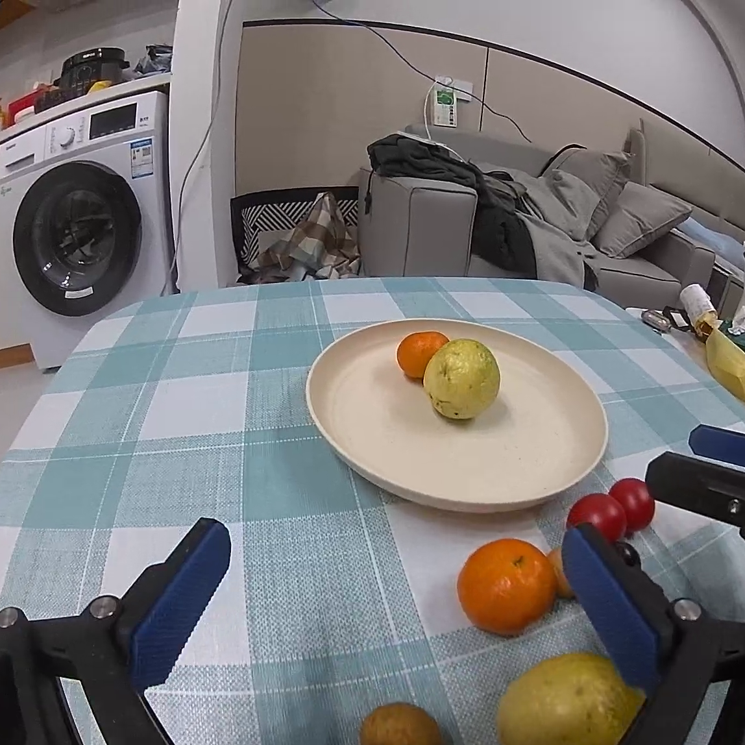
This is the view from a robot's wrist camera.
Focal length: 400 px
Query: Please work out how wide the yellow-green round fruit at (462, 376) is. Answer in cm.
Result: 4.8 centimeters
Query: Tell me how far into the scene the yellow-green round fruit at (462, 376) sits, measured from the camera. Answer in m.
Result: 0.241 meters
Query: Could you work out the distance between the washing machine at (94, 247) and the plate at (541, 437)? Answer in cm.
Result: 148.1 centimeters
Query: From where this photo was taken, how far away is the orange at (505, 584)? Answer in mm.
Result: 138 millimeters
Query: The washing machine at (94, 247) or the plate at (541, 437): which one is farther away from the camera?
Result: The washing machine
